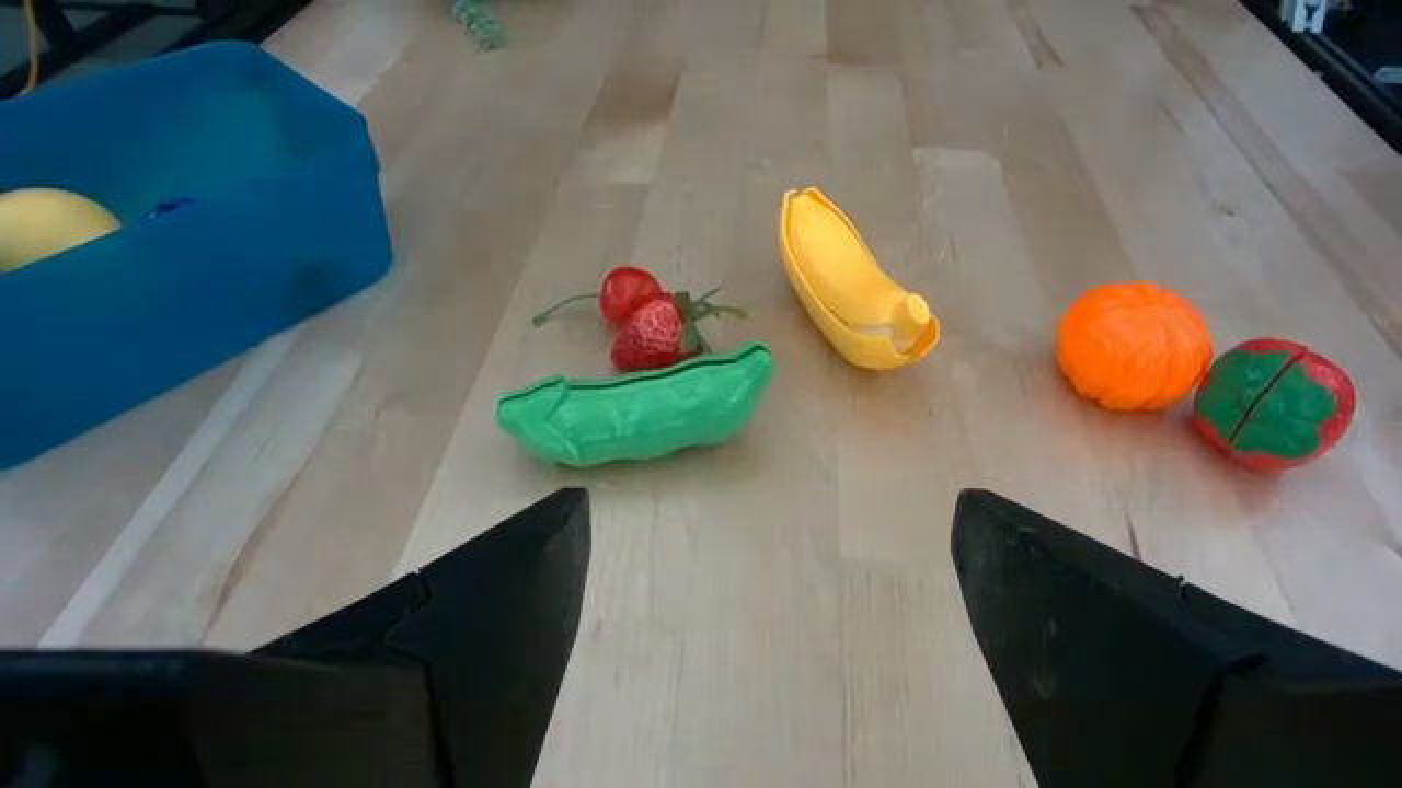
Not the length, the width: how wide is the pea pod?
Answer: 28 millimetres
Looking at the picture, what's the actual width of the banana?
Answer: 32 millimetres
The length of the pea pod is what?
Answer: 83 millimetres
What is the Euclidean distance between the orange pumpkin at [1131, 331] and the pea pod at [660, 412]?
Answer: 166 millimetres
